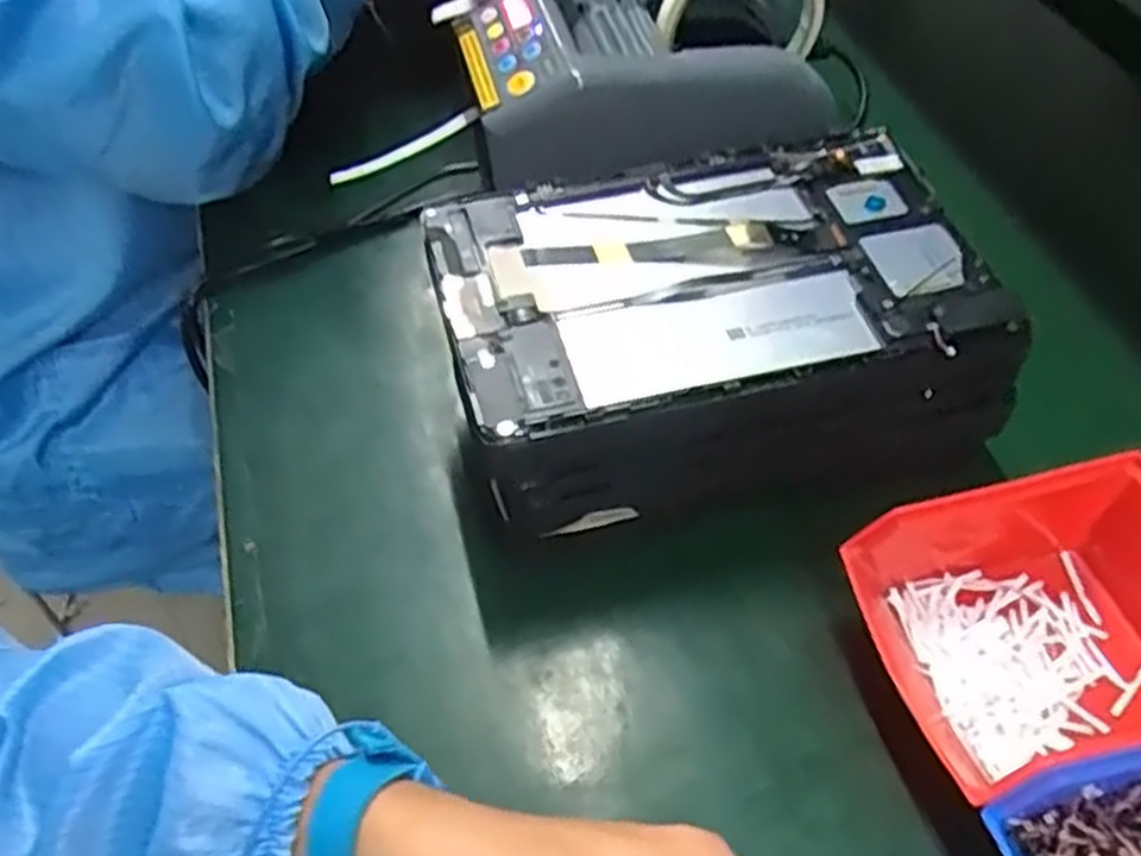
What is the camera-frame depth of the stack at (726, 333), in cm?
46.5
